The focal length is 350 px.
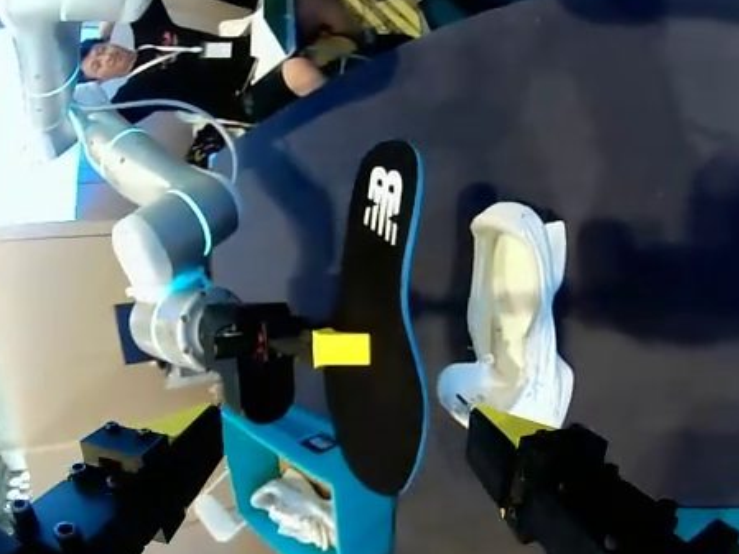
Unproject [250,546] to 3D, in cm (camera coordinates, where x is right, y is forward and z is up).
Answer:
(-71.8, 162.8, -172.3)

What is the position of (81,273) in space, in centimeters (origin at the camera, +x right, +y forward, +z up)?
(-172.8, 157.3, 2.3)

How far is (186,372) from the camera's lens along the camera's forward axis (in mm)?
1622

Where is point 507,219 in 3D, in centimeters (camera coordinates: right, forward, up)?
(12.2, 28.7, 5.0)

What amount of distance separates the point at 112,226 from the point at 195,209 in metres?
1.88

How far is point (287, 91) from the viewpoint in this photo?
1.07 metres

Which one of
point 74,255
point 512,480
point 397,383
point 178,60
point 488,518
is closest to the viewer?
point 512,480

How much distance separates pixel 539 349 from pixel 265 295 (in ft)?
1.97

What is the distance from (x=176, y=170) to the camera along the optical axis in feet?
1.37

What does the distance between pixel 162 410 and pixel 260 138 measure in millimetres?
2282

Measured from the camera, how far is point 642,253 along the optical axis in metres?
0.28

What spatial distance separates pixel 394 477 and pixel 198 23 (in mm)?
2609

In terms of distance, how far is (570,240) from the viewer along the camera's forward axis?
0.34 metres

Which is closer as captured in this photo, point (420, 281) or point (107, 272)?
point (420, 281)

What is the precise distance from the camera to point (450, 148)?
17.09 inches

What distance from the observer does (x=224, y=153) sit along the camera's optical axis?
87.4cm

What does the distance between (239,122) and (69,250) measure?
134.9 cm

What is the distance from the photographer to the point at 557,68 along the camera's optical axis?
12.57 inches

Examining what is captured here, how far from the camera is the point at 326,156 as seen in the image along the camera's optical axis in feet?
1.95

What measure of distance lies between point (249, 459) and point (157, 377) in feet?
6.06

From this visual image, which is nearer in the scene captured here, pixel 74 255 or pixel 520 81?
pixel 520 81

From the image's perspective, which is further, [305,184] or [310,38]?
[310,38]

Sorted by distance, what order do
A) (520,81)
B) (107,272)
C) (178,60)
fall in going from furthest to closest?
(107,272)
(178,60)
(520,81)
